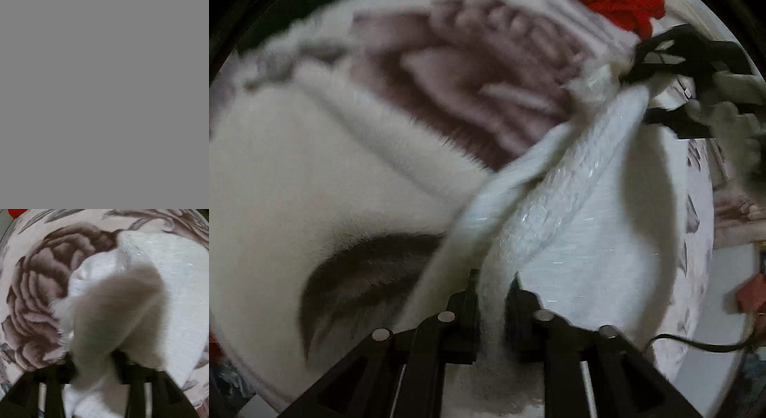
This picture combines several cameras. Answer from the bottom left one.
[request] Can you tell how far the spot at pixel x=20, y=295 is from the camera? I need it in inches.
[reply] ~7 in.
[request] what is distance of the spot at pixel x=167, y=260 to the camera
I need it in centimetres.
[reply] ~14 cm.
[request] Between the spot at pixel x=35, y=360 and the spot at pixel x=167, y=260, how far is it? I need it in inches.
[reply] ~15 in.
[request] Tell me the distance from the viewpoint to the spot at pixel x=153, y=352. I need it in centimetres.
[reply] ~13 cm.
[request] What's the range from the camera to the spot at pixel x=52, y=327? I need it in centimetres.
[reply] ~17 cm.
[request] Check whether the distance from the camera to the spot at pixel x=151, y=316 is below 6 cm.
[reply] No.
